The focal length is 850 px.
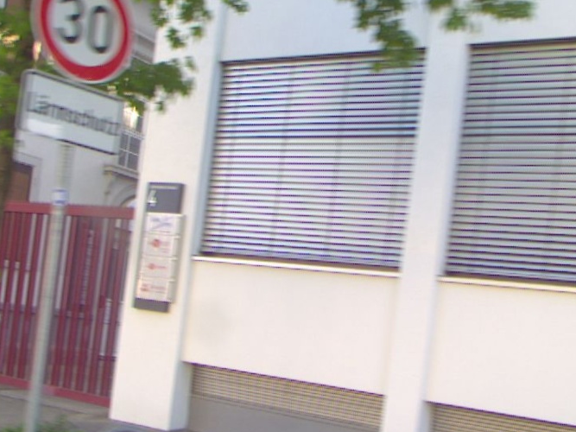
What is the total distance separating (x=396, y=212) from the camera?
902 cm

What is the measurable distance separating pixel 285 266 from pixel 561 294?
3.23m

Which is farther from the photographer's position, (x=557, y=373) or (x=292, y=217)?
(x=292, y=217)

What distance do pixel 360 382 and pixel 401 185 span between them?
2032 millimetres

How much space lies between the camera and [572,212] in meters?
8.04

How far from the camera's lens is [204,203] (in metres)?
10.4

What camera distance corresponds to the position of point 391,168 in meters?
9.14

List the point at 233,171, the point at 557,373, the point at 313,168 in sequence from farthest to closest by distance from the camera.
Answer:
the point at 233,171, the point at 313,168, the point at 557,373

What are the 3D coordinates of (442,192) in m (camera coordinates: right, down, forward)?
(1.55, -0.22, 8.60)

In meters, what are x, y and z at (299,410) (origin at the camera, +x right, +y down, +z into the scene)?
(0.13, 2.10, 9.40)

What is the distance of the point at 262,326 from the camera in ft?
31.6

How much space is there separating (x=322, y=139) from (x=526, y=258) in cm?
275

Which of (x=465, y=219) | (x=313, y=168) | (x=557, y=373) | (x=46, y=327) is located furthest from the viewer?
(x=46, y=327)

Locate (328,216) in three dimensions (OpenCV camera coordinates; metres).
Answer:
(0.45, 0.01, 9.46)

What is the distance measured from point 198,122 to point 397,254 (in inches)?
123

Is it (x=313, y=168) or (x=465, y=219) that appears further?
(x=313, y=168)

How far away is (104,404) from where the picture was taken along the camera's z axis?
435 inches

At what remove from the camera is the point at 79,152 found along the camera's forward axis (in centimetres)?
475

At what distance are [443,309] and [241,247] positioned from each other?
8.78 feet

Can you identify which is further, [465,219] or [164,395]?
[164,395]

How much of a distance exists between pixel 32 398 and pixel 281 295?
4601 mm

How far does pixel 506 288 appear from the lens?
8094 millimetres

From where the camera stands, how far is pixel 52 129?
15.4 ft
